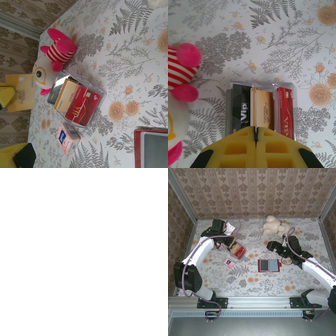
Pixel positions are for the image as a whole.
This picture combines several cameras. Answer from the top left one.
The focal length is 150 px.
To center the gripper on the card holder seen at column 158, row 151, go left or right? I'm going with right.
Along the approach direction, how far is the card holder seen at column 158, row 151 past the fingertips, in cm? Roughly 10.5cm ahead of the tips.
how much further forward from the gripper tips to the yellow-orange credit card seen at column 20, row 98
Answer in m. It's 0.204m.
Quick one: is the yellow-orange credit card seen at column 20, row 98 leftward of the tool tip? yes
